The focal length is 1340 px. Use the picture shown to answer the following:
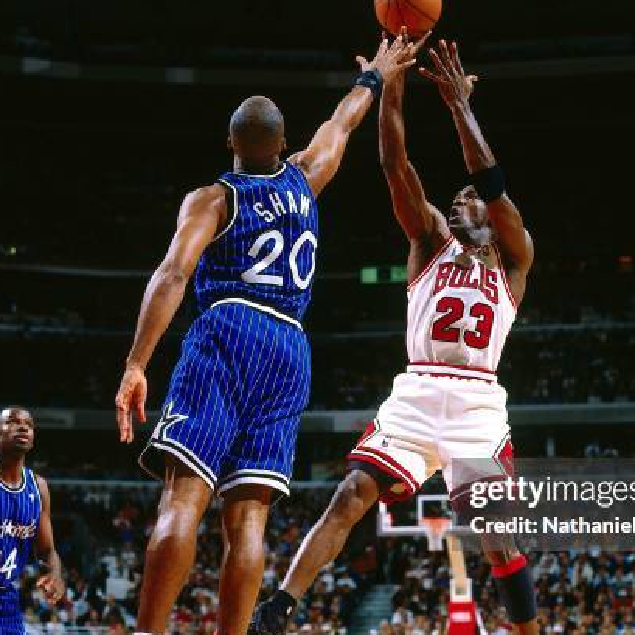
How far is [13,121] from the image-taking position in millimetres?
32491

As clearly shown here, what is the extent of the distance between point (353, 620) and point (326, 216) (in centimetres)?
1306

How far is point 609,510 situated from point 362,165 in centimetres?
1252

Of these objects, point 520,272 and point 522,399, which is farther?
point 522,399

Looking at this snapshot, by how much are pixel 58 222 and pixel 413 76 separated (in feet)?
33.3

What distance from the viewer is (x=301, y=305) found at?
590 centimetres

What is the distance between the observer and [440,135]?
1323 inches

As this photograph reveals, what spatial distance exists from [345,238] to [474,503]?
27.9m

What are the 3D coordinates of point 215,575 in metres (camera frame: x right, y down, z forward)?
(-2.08, 5.23, 27.10)

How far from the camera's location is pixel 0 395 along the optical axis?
31620mm

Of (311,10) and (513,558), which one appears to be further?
(311,10)

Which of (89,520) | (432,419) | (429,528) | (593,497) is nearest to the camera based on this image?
(432,419)

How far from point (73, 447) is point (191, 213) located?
29.6 m

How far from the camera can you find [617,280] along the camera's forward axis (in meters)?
33.3

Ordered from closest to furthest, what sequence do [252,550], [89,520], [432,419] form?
1. [252,550]
2. [432,419]
3. [89,520]

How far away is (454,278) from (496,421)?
84 cm

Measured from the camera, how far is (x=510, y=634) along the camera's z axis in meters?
21.8

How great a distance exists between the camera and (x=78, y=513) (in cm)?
3104

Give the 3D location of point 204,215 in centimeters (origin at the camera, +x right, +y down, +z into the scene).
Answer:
(-46, -42, 552)

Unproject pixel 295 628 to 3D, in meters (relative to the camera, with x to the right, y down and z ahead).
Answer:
(-0.39, 5.56, 23.87)

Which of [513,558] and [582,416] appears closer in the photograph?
[513,558]

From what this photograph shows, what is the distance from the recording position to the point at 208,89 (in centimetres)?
3125

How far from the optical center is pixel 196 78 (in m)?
30.7
